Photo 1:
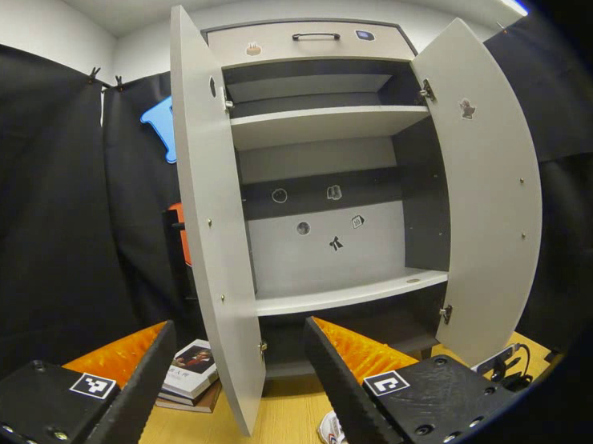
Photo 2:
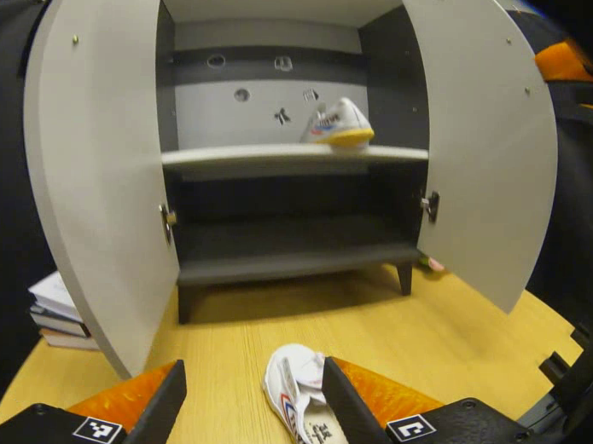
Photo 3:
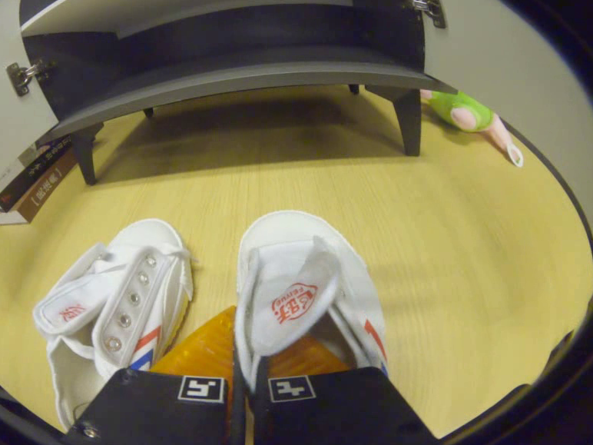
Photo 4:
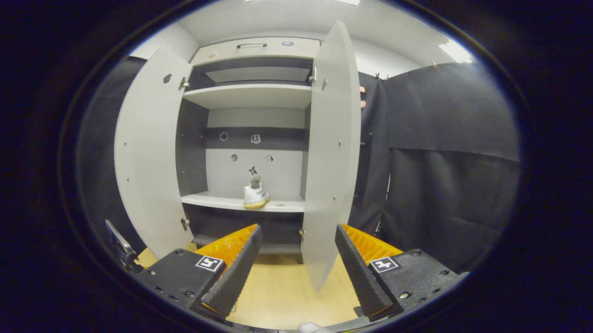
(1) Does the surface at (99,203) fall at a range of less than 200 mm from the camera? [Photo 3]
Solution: Nope
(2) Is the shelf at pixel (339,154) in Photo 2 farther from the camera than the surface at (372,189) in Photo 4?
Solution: Nope
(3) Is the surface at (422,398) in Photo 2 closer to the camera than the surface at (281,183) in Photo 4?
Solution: Yep
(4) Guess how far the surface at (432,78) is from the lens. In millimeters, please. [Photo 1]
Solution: 450
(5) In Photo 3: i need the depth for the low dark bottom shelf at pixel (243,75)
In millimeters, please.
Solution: 189
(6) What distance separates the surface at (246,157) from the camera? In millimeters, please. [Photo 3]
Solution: 299
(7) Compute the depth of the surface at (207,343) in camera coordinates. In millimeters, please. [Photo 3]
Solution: 99
